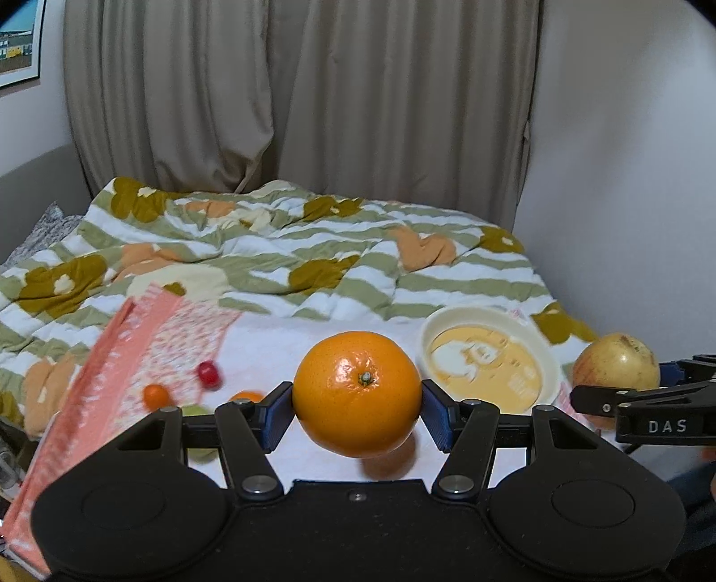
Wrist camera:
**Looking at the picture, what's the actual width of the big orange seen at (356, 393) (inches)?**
~2.1 inches

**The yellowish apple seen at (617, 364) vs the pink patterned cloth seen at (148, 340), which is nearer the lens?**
The yellowish apple

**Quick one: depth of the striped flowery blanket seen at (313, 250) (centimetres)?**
~98.3 centimetres

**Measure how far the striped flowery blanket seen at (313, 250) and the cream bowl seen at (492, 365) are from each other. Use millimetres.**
~694 millimetres

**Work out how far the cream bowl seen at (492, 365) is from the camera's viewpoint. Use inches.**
~16.5 inches

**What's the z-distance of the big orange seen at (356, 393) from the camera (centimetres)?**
~12.4 centimetres

